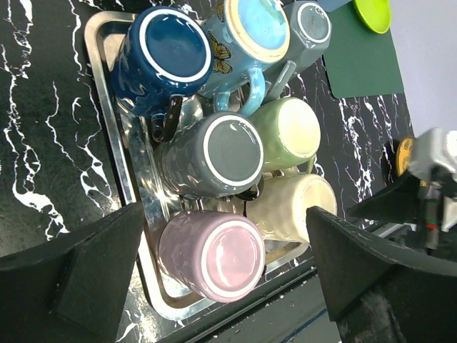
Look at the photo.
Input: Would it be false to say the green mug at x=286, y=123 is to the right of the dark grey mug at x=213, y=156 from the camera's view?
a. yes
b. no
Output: b.
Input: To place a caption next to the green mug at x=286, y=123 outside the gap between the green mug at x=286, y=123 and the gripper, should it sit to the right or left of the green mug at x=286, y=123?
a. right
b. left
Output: a.
